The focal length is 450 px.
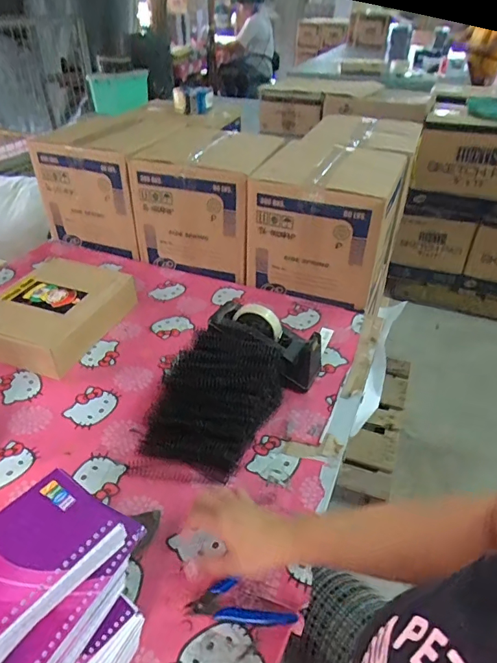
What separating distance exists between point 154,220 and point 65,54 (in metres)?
1.79

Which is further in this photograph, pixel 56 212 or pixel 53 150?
pixel 56 212

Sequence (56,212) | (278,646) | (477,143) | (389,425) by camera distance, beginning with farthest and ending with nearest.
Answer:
(477,143) → (389,425) → (56,212) → (278,646)

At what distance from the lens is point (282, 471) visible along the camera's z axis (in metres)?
0.66

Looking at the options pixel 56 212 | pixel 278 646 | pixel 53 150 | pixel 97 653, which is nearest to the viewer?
pixel 97 653

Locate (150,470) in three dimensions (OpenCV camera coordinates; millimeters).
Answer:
(-143, 203, 655)

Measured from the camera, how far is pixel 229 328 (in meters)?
0.79

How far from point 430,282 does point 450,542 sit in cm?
182.8

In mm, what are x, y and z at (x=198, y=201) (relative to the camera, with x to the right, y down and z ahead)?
(-106, -275, 952)

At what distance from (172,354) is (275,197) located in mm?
362

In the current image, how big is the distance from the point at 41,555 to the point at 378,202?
2.491 feet

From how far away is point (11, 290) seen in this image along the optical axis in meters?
0.87

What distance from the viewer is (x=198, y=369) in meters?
0.70

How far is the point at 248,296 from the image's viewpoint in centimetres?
101.8

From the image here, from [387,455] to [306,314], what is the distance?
2.349ft

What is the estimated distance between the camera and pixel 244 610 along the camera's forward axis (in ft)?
1.65

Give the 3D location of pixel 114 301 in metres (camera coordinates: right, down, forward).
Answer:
(-0.268, -0.061, 0.897)

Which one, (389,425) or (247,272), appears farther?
(389,425)

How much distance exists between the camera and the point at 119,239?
1.10 metres

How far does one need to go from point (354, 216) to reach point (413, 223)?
1.32m

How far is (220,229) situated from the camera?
3.212 feet

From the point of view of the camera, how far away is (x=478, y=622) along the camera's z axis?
0.775 ft
